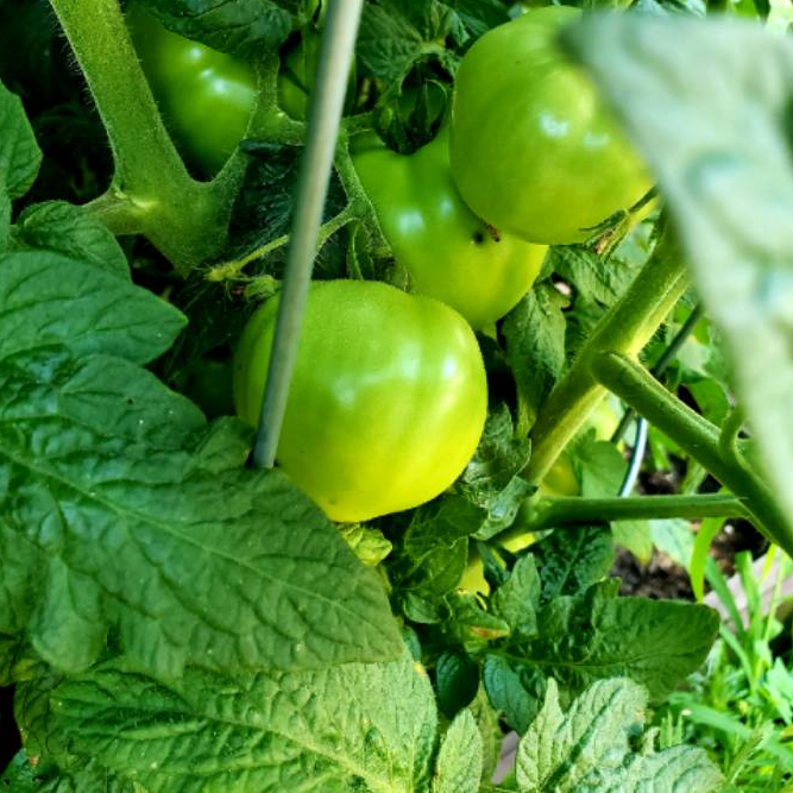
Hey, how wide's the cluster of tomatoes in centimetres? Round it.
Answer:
12 centimeters.
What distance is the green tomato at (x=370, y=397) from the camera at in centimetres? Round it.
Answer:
43 centimeters.
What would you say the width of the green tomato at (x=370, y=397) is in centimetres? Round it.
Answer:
7 centimeters.
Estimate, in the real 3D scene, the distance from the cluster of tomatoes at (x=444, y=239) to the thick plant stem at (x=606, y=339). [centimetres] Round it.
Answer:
7 centimeters.
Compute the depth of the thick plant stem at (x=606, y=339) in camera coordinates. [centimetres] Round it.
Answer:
49 centimeters.
